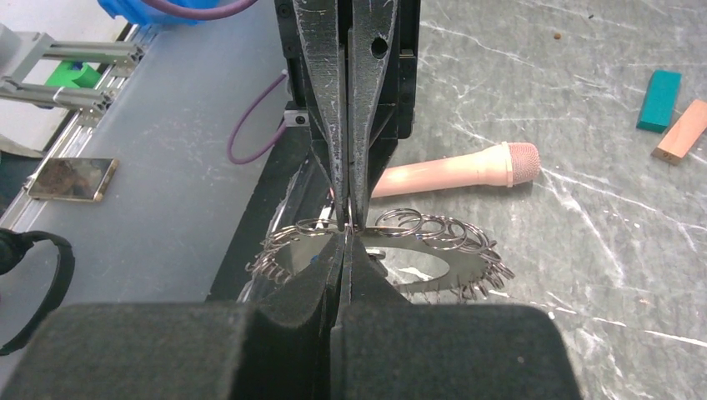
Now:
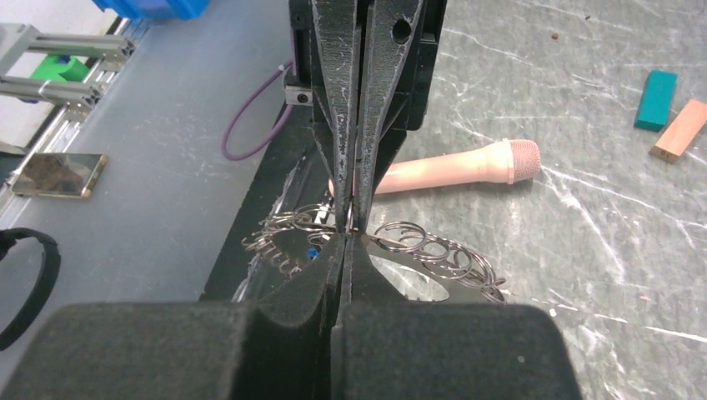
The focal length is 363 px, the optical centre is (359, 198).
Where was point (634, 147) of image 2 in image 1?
[636, 148]
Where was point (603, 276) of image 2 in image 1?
[602, 279]
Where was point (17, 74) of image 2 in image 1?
[33, 81]
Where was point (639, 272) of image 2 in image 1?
[638, 276]
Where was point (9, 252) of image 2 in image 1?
[27, 254]
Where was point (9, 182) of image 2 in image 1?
[26, 186]
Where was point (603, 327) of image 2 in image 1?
[601, 331]
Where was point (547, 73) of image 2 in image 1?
[549, 74]
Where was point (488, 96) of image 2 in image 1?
[489, 98]
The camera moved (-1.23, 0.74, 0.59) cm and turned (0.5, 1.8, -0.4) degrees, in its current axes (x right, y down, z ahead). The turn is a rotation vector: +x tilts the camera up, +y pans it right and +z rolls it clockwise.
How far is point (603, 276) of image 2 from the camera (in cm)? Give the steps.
Same point in image 1: (602, 279)
Lens distortion: small
Without the rotation = (602, 279) rotated by (-0.5, -1.8, 0.4) degrees = (586, 282)
Disparity in x = 586 - 603 = -17 px
Pixels from centre = 586 - 359 = 227 px
Depth = (focal length · move right - pixels from centre · move ahead) / disparity = (363 · (-1.23) - 227 · 0.59) / (-17) = (-446.49 - 133.93) / (-17) = -580.42 / (-17) = 34.1 cm
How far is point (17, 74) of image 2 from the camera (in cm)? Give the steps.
Same point in image 1: (33, 81)
Lens distortion: small
Without the rotation = (33, 81) rotated by (-0.5, -1.8, 0.4) degrees = (14, 79)
Disparity in y = 79 - 74 = 5 px, too small to triangulate
Depth by eye ≈ 74.9 cm
